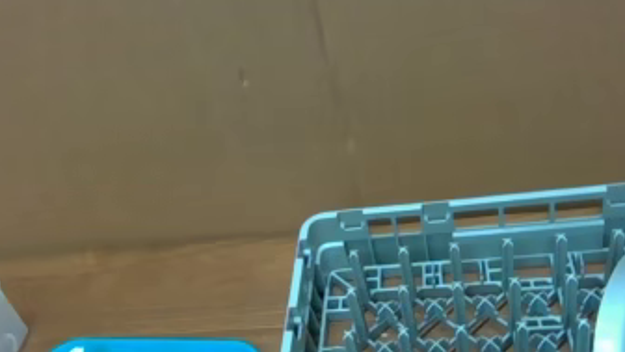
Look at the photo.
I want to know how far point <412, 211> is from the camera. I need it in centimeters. Somewhere near 66.6 centimeters.
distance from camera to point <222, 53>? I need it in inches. It's about 26.5 inches away.
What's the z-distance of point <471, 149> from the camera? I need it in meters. It's roughly 0.716 meters from the lens.
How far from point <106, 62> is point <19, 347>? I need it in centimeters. 39.5 centimeters
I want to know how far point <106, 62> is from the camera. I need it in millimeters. Estimated at 699 millimeters.
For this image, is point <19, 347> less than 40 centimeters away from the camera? no
